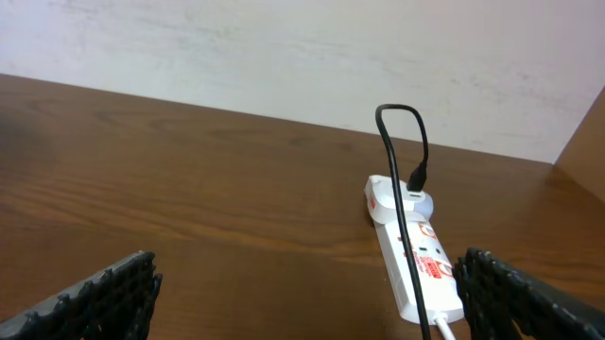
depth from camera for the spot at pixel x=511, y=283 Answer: 7.2 centimeters
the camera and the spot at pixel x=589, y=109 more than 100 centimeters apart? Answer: nope
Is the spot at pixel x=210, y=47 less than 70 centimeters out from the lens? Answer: yep
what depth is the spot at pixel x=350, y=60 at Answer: 55.6 centimeters
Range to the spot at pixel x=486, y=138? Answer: 62.8 centimeters
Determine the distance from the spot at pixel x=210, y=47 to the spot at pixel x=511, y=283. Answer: 57.8 centimeters
